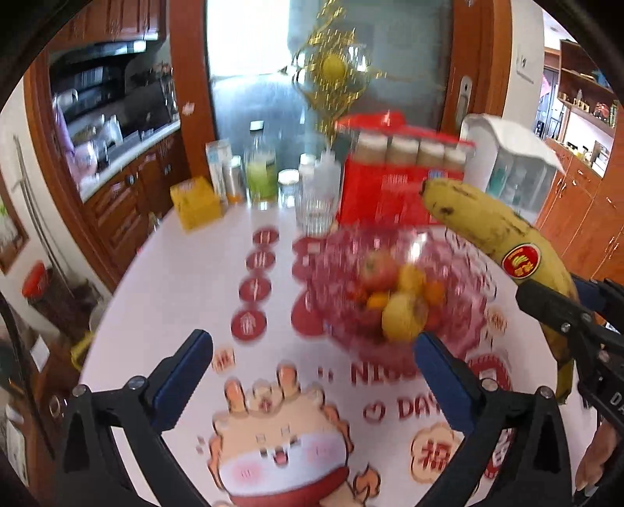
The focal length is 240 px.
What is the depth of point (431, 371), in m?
0.09
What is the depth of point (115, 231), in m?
1.01
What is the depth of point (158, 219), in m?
1.43
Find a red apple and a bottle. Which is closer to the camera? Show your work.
Red apple: pixel (378, 268), depth: about 34.3 cm
Bottle: pixel (261, 169), depth: about 49.1 cm
Comparison: 34.3 < 49.1
Closer to the camera: red apple
